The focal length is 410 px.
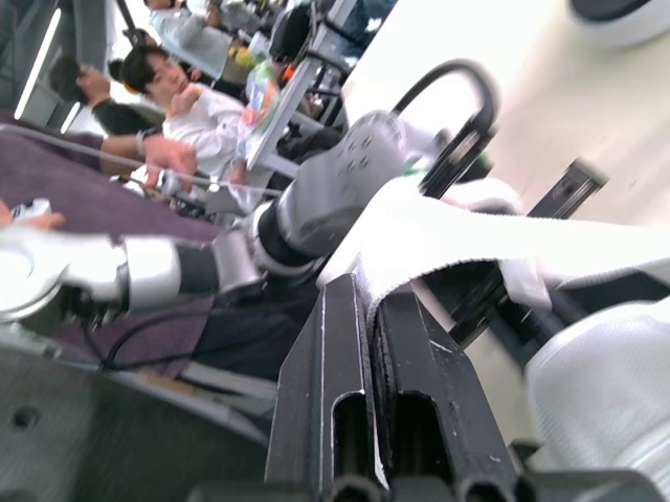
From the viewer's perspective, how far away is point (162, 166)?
86.7 centimetres

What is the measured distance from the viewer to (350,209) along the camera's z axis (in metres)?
0.235

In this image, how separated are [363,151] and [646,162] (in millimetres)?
149

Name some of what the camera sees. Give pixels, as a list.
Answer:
- white strap (461, 245)

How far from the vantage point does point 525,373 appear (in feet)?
0.498

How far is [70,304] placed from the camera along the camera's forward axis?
1.000ft

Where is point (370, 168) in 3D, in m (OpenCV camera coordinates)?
(0.018, -0.045, 0.219)

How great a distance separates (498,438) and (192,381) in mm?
824

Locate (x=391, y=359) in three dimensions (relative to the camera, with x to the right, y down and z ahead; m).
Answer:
(0.009, 0.017, 0.066)

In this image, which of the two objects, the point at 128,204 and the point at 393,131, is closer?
the point at 393,131

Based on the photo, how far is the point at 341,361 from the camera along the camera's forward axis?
0.065 meters

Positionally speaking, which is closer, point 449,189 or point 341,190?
point 449,189

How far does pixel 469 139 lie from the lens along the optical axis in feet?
0.479

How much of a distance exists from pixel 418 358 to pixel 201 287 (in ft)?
0.960

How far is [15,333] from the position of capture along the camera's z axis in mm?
283

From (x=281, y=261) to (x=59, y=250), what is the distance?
158 mm

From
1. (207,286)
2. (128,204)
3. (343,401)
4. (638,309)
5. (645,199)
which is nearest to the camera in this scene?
(343,401)

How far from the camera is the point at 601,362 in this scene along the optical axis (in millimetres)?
133
